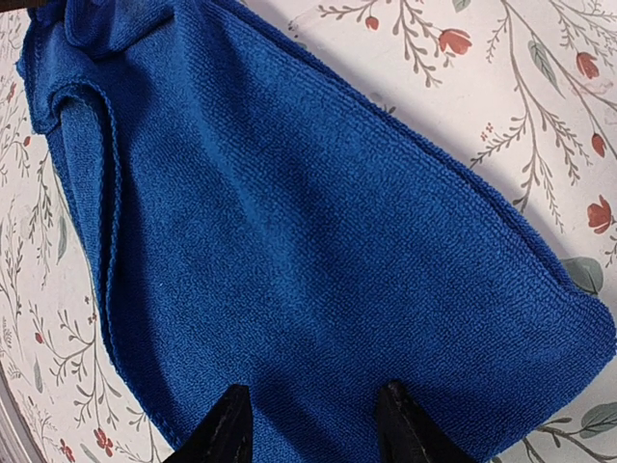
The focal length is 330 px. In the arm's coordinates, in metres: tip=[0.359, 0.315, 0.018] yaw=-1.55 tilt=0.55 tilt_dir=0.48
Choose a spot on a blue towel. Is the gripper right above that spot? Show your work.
Blue towel: at (285, 245)
Where the gripper would land: (314, 397)
Offset right in the image ≈ -0.006 m
Offset up in the image ≈ 0.047 m
Image right, in the arm's axes = (cos(yaw), sin(yaw)) = (cos(-1.55), sin(-1.55)) = (0.021, -1.000)
Image up, in the arm's axes = (-sin(yaw), cos(yaw)) = (1.000, 0.021)
Move = offset right × image right + offset up × image up = -0.006 × (0.021, -1.000) + 0.047 × (1.000, 0.021) = (0.047, 0.007) m
New position = tip + move = (0.359, 0.315) + (0.047, 0.007) = (0.406, 0.322) m
Length of the move = √(0.047² + 0.007²) = 0.048 m
Lined up (within 0.02 m)? 0.048 ≥ 0.02, so no
